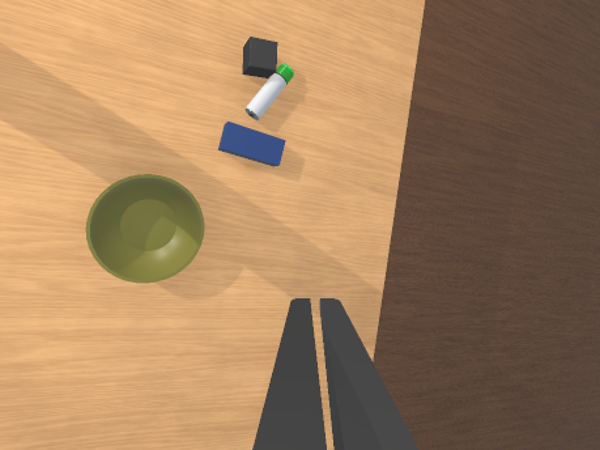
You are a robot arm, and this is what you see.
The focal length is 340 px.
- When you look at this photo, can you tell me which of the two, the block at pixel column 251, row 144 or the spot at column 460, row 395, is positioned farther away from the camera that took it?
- The spot at column 460, row 395, by depth.
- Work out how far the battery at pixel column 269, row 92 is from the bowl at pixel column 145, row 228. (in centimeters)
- Somewhere around 18.5 centimeters.
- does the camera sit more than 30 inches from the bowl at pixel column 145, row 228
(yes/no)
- No.
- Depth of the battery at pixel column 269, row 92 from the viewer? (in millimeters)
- I'd say 339 millimeters.
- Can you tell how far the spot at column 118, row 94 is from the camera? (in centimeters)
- Looks like 29.9 centimeters.
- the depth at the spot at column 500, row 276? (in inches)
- The depth is 57.4 inches.
